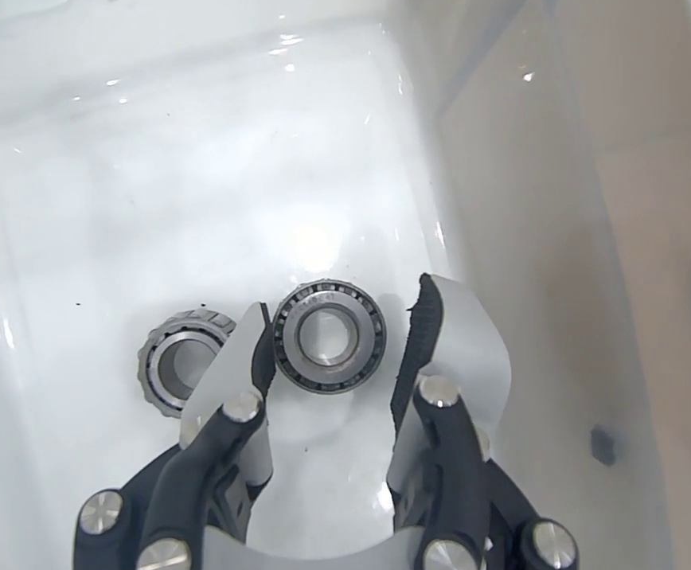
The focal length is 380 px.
What distance separates the bearing @ (173, 363) from the camera, in centimetres?
Answer:
12.7
What distance separates the point at (575, 466) from the camera, in centimetres?
Answer:
10.5
What distance separates the point at (261, 368) from the camera, in centimetres?
Answer:
10.5
What distance separates the point at (210, 181) from the camera, in centimetres?
Answer:
13.9
What distance separates the point at (35, 410) from the camera, in centimetres?
Answer:
12.8
What distance separates the point at (263, 295) from the camera, in centimetres?
Answer:
13.9
